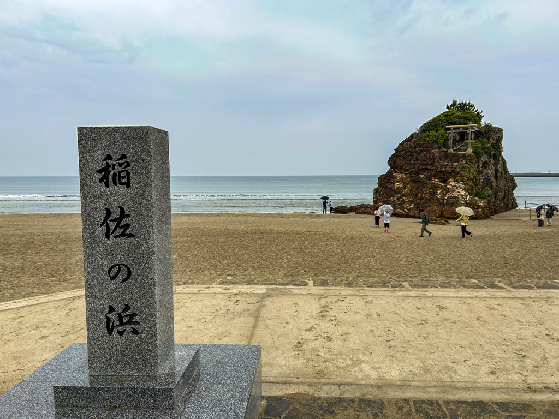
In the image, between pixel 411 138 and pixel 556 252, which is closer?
pixel 556 252

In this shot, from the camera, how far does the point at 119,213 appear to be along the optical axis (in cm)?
317

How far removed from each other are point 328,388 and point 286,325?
1.93 meters

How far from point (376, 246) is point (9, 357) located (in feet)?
39.8

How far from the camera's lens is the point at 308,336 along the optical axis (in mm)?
5566

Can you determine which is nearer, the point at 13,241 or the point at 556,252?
the point at 556,252

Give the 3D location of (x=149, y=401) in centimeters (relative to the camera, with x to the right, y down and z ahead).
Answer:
(-114, 168, 306)

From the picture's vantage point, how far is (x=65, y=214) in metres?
32.3

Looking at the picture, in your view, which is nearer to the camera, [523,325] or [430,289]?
[523,325]

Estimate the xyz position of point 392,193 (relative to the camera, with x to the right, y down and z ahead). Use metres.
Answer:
(9.85, -1.40, 30.47)

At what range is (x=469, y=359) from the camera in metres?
4.78

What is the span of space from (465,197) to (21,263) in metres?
26.8

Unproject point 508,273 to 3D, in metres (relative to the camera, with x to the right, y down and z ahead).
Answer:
(6.28, 1.76, 9.60)

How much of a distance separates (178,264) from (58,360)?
7.34 m

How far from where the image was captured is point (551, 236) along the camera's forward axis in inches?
645

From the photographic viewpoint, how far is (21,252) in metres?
13.2

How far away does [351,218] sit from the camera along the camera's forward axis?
89.7ft

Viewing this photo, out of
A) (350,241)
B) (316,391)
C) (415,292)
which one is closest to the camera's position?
(316,391)

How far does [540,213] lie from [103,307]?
24288mm

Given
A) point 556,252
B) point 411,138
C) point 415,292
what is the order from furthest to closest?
point 411,138 > point 556,252 > point 415,292

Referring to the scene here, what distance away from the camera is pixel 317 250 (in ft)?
44.6

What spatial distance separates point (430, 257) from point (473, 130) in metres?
22.5

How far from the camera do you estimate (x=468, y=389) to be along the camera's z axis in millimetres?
4098
